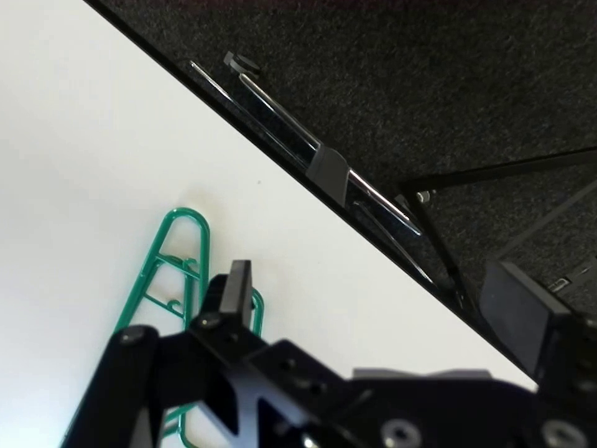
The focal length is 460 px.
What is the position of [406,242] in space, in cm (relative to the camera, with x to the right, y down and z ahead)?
(28.2, 4.8, 119.6)

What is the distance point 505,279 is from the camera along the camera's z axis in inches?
5.99

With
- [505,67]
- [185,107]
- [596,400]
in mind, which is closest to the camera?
[596,400]

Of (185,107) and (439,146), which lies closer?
(185,107)

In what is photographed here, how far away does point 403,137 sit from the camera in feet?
3.704

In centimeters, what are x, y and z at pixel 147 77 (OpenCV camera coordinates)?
(-12.4, -12.0, 37.2)

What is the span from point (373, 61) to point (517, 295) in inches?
40.27

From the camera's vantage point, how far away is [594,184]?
1.100 meters

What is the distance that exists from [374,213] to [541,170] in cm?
40.5

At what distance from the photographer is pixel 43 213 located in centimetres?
43.3

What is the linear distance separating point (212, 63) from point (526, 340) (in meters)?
1.136

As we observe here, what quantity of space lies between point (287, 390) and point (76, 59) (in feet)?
1.253

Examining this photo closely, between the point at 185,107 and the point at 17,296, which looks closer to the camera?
the point at 185,107

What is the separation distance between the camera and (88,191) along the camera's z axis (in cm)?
41.6

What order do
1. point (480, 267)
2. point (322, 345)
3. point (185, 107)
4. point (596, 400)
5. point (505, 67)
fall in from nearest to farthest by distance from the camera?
point (596, 400) < point (185, 107) < point (322, 345) < point (505, 67) < point (480, 267)

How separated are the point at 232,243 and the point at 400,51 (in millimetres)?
822

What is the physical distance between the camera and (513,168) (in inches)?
43.30

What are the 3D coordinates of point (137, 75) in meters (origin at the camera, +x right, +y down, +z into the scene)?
(-0.132, -0.122, 0.373)

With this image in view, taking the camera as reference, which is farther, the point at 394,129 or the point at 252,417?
the point at 394,129

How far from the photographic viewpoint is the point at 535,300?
13.5 centimetres

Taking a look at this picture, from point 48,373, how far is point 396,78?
3.035 feet

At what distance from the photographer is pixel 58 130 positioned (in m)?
0.400

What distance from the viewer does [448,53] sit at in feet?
3.432
